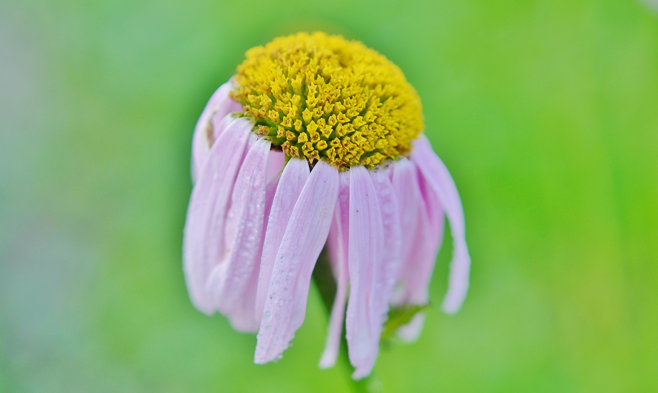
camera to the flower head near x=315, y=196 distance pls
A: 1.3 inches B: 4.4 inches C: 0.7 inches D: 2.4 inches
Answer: D
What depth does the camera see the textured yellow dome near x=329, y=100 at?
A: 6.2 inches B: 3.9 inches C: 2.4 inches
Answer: C
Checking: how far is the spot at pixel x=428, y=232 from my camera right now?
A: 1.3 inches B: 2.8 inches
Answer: B
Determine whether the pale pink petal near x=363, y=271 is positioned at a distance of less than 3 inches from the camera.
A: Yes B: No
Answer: A
